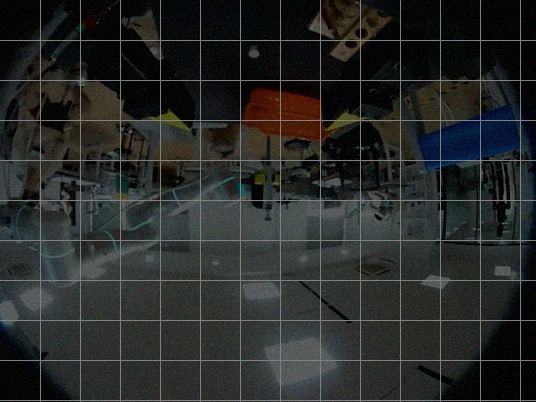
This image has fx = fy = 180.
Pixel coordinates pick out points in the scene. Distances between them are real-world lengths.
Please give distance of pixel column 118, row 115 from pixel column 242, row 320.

Somewhere around 10.4 ft.

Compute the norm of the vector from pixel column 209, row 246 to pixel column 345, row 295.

About 13.0 ft apart.

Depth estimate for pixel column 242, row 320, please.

Around 6.3 ft.

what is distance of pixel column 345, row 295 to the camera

7.9 ft.

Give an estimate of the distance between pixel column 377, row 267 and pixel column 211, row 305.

I'd say 12.1 ft.

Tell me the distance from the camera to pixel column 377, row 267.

Approximately 10.8 ft.

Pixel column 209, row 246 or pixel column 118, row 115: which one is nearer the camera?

That's pixel column 118, row 115.

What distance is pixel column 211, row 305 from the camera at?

The depth is 7.5 ft.

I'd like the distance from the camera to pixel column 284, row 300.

Maybe 8.2 ft.

